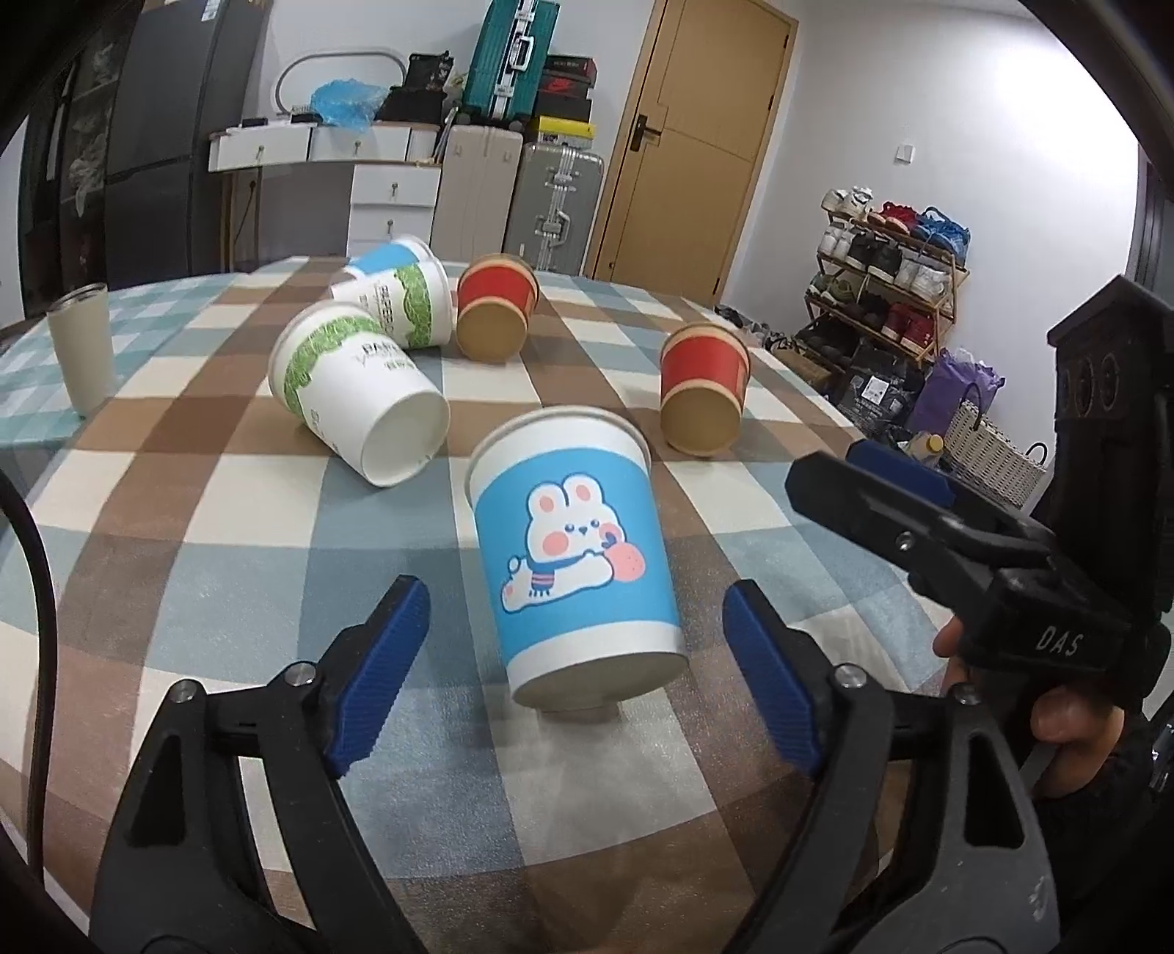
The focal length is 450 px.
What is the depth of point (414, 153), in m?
1.353
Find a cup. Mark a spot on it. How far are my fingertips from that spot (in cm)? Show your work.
Where the fingertips would meet: at (574, 578), depth ≈ 13.1 cm
Cup: at (556, 488), depth ≈ 13.4 cm
Ahead = object depth - fingertip depth = 13.4 - 13.1 = 0.3 cm
Right of the fingertips ≈ -0.5 cm
Down from the fingertips ≈ -2.7 cm
Distance = √(ahead² + right² + down²) = √(0.3² + (-0.5)² + (-2.7)²) = 2.8 cm
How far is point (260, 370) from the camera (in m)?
0.257
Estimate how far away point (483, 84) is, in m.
1.263
